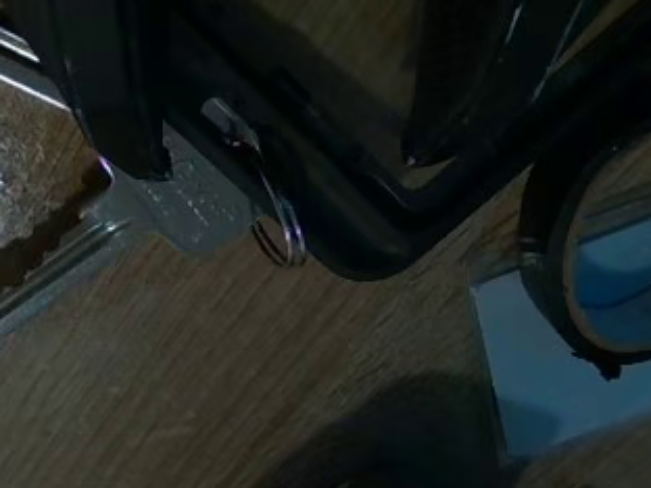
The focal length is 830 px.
Question: What distance separates the spot at (92, 213) from the camera (inches)?
Answer: 4.8 inches

Question: Pixel (391, 347) or pixel (562, 7), which one's closer?
Answer: Pixel (562, 7)

Question: If I drew a straight line from pixel (583, 234) to the spot at (92, 213), how long would it be (inches)?
Answer: 3.4 inches

Question: Where along the depth axis is pixel (566, 224), counting from the camera (inches)?
Answer: 5.4 inches

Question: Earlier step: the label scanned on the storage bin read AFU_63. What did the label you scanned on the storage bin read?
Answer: The label on the storage bin read AFU_63.

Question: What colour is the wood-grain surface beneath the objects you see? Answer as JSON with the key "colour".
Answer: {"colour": "brown"}

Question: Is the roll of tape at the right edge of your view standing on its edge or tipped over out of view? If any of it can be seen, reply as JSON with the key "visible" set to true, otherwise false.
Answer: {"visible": true}

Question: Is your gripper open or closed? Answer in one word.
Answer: Open

